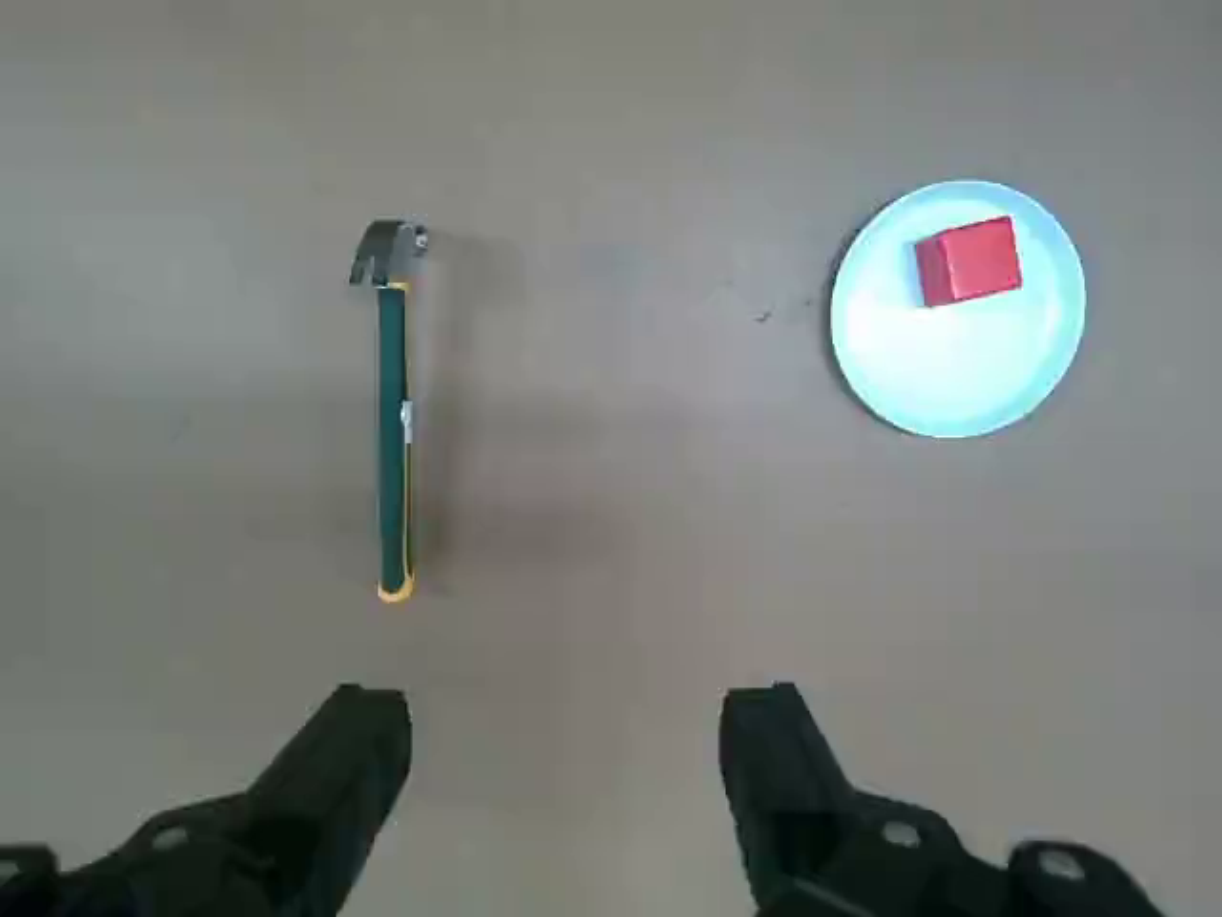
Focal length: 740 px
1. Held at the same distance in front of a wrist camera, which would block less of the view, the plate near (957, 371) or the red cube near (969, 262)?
The red cube.
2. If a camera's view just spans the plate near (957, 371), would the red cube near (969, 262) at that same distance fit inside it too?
Yes.
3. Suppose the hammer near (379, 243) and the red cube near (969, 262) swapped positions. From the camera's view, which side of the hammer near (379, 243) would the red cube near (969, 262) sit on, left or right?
Left.
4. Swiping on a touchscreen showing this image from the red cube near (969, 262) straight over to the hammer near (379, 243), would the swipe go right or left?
Left.
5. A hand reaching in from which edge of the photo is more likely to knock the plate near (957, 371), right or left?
Right.
